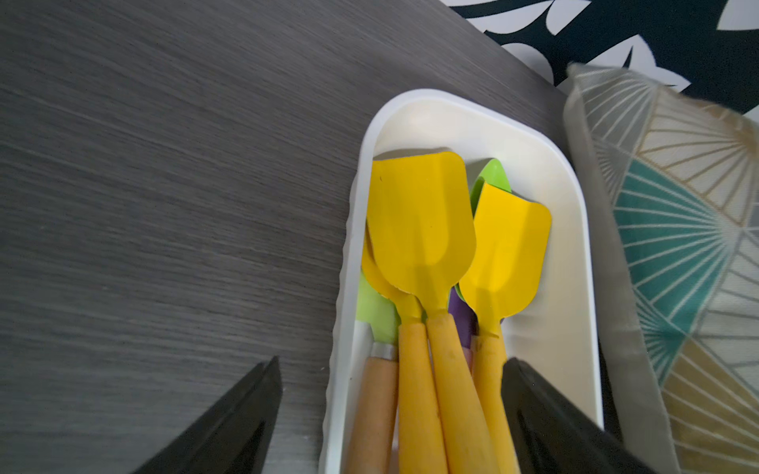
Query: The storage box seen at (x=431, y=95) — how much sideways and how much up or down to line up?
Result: right by 0.027 meters and up by 0.083 meters
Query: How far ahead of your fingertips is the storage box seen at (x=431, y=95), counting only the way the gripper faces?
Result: 0.109 meters
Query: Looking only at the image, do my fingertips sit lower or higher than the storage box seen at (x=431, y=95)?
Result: lower
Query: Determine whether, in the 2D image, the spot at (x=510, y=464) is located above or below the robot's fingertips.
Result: below
